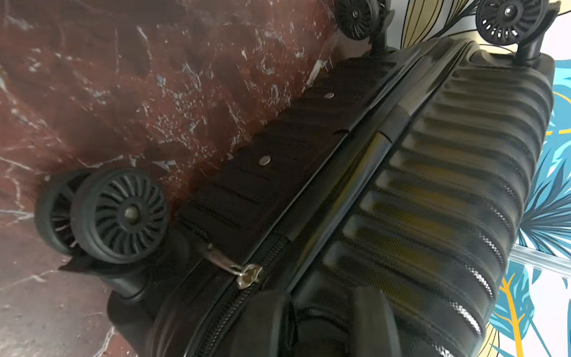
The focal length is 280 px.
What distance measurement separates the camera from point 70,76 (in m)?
0.180

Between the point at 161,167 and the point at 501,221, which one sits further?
the point at 161,167

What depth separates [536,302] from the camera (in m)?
0.608

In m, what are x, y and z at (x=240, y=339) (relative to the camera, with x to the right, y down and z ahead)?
(-0.011, 0.037, 0.066)

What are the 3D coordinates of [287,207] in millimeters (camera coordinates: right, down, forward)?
(2, 17, 166)

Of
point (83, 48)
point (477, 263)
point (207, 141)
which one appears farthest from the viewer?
point (207, 141)

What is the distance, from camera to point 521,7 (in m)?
0.219

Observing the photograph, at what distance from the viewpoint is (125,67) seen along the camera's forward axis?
0.198 meters

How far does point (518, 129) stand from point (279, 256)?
0.588 feet

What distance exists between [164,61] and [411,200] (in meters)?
0.189

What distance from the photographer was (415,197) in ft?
0.505

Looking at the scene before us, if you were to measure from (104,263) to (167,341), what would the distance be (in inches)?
2.19

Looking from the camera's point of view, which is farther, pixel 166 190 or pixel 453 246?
pixel 166 190

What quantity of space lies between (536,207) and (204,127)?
2.323 feet

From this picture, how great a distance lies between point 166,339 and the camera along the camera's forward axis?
0.139 meters

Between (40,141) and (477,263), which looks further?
(40,141)

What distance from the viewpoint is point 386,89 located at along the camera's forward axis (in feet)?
0.726

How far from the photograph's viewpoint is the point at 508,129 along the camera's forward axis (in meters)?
0.173

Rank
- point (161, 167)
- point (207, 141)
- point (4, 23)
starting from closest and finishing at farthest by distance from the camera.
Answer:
point (4, 23), point (161, 167), point (207, 141)

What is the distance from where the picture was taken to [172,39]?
215 millimetres

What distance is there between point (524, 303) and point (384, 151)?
2.521ft

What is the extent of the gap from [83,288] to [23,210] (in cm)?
6.2

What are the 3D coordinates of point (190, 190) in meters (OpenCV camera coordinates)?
(-0.079, 0.011, 0.249)
